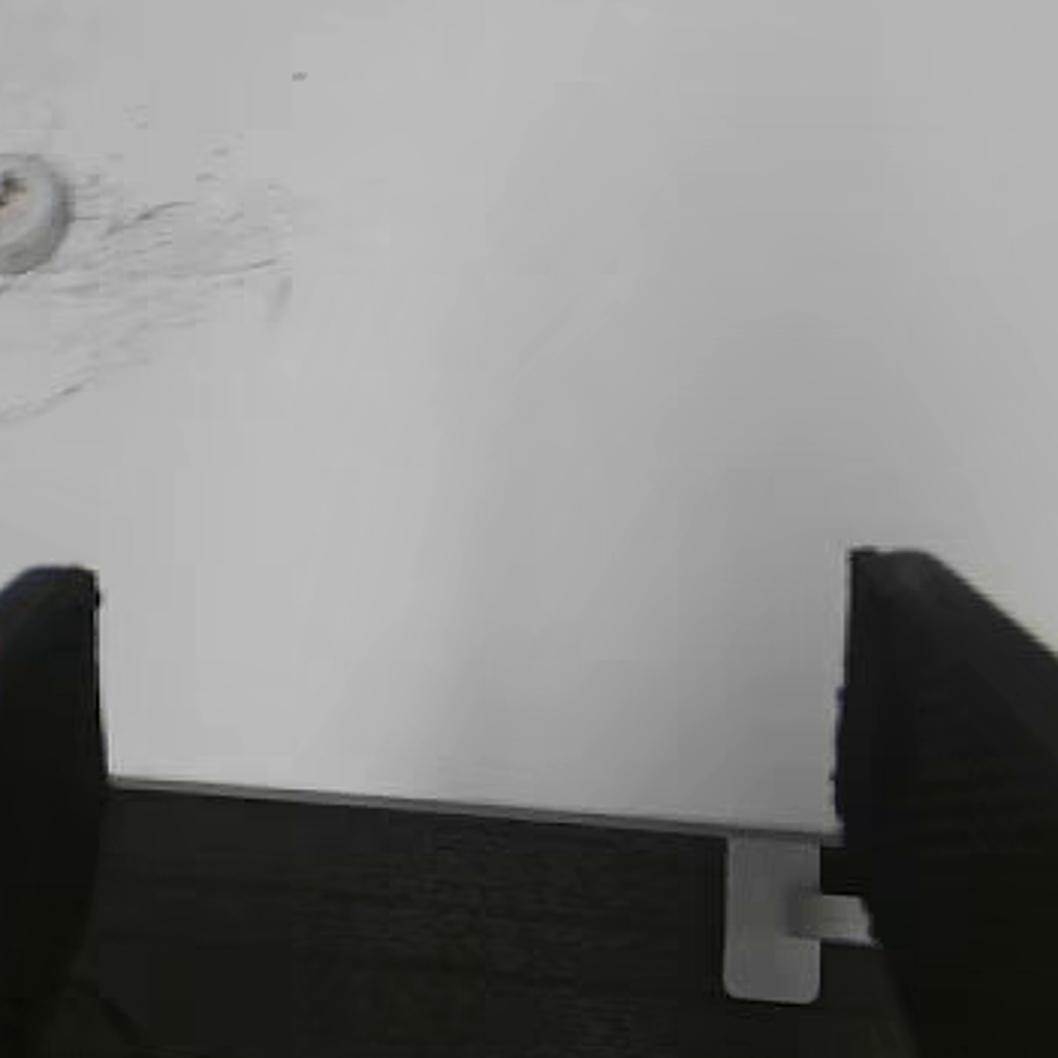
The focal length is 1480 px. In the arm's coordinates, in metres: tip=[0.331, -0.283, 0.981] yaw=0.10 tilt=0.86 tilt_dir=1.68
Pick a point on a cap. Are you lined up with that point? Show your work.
Cap: pixel (4, 212)
Where the gripper would land, going straight down: (470, 1006)
Error right in the image ≈ -0.114 m
Error up in the image ≈ 0.163 m
Image right, in the arm's axes = (cos(yaw), sin(yaw)) = (cos(0.10), sin(0.10)) = (0.995, 0.100)
Image up, in the arm's axes = (-sin(yaw), cos(yaw)) = (-0.100, 0.995)
Move = error right × image right + error up × image up = -0.114 × (0.995, 0.100) + 0.163 × (-0.100, 0.995) = (-0.130, 0.151) m
New position = tip + move = (0.331, -0.283) + (-0.130, 0.151) = (0.201, -0.132) m
Distance to move = √((-0.130)² + 0.151²) = 0.199 m
Lined up (within 0.02 m)? 0.199 ≥ 0.02, so no
